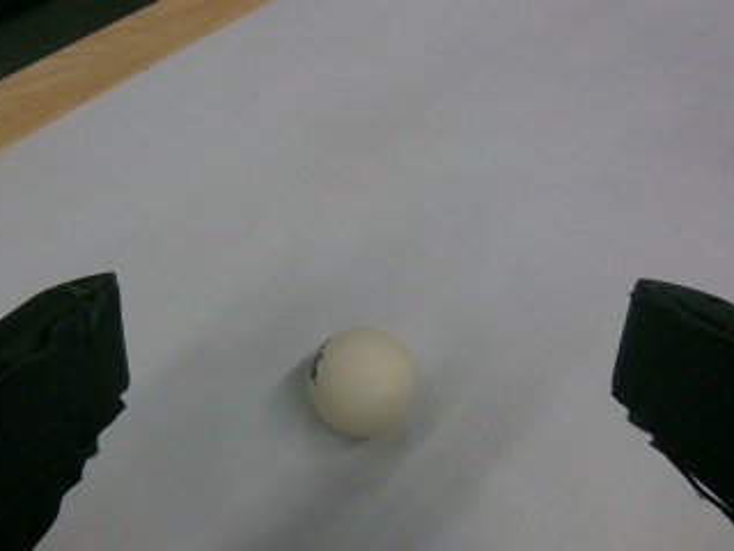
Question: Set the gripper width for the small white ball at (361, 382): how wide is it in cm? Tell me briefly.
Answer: Around 3.7 cm, I'd say.

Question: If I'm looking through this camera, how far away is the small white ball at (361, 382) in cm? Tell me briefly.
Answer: Looks like 16.9 cm.

